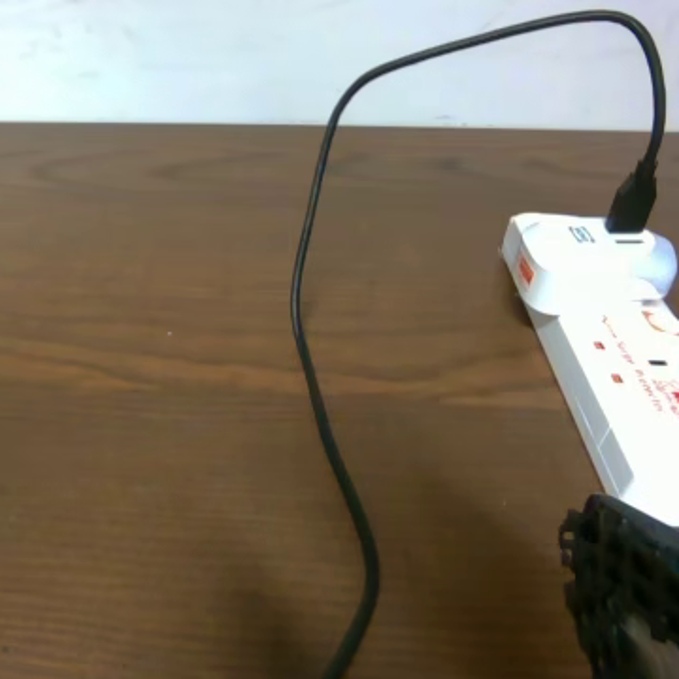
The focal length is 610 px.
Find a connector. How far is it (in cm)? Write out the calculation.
Location: (629, 214)
Opposite edges: (621, 232), (649, 162)
Size in the image = √((649 - 621)² + (232 - 162)²) = 75 px
Physical size ≈ 3.4 cm
Depth = focal length × physical size / size in the image = 610 × 3.4 / 75 = 27.7 cm
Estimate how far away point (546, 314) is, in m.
0.31
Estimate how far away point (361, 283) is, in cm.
36.9
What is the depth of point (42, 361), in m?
0.33
